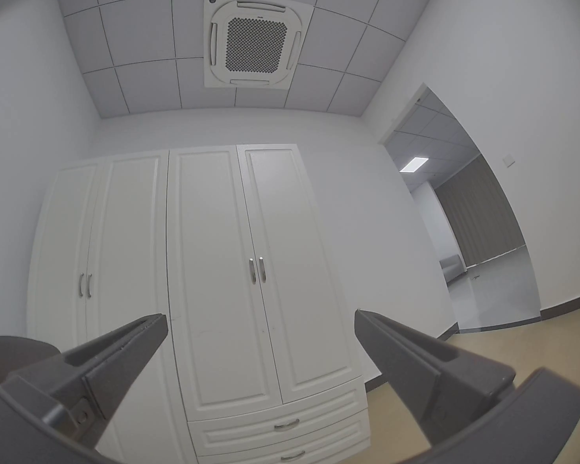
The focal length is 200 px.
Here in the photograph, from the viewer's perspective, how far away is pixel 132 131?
152.6 centimetres

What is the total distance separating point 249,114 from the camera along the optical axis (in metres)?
2.040

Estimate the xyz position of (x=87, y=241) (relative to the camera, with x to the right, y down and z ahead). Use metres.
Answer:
(-0.940, 0.066, 0.674)

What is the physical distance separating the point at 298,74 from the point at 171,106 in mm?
1445

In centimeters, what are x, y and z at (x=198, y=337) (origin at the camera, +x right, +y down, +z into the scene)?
(-35.6, 43.5, 72.8)

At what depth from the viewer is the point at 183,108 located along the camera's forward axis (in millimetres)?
1804

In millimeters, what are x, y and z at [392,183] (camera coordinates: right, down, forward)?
(1217, -542, 2273)

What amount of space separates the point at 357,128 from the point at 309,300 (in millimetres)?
2458

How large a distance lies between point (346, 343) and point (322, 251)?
460mm

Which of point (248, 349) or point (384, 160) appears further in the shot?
point (384, 160)

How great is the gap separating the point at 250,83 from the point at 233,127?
503 mm

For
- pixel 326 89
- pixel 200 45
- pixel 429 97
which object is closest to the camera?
pixel 200 45

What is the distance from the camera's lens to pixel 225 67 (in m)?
1.506

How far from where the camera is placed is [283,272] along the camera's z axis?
941mm

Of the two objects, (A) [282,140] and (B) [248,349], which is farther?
(A) [282,140]

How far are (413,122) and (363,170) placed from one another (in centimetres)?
199.1

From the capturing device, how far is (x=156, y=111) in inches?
66.85

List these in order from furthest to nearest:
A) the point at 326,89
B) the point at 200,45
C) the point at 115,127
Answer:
the point at 326,89 > the point at 115,127 > the point at 200,45

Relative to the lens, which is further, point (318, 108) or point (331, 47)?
point (318, 108)

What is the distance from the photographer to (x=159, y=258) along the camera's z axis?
0.779 m

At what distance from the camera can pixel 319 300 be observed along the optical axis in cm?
94.4

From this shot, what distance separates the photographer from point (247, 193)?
1.027 metres

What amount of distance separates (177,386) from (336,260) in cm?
134.2
